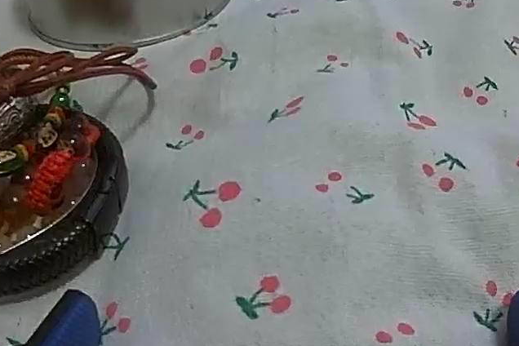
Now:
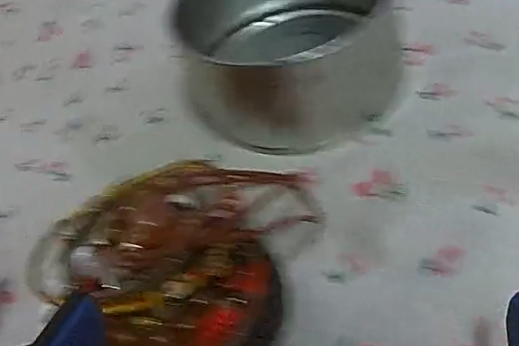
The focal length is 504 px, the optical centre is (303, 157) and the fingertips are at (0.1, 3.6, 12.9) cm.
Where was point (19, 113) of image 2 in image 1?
out of view
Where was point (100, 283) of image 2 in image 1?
out of view
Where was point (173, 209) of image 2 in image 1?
[4, 83]
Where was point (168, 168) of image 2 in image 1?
out of view
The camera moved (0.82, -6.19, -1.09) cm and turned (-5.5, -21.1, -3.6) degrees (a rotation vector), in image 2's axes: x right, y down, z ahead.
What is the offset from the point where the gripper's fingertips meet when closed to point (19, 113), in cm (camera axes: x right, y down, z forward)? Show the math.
Same point in image 1: out of view, so can't triangulate
Depth by eye ≈ 26.9 cm
Right of the camera ≈ -17.2 cm
Down from the camera ≈ -2.7 cm
From the fingertips = (right, down, depth) - fingertips = (-17.2, -2.7, 26.9) - (0.1, 3.6, 12.9) = (-17.3, -6.3, 14.0) cm
Between the fingers? no
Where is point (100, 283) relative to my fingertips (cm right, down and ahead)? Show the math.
Same point in image 1: out of view, so can't triangulate
Depth by eye ≈ 16.1 cm
Right of the camera ≈ -7.0 cm
Down from the camera ≈ 4.4 cm
From the fingertips = (right, down, depth) - fingertips = (-7.0, 4.4, 16.1) - (0.1, 3.6, 12.9) = (-7.1, 0.8, 3.2) cm
Between the fingers? no
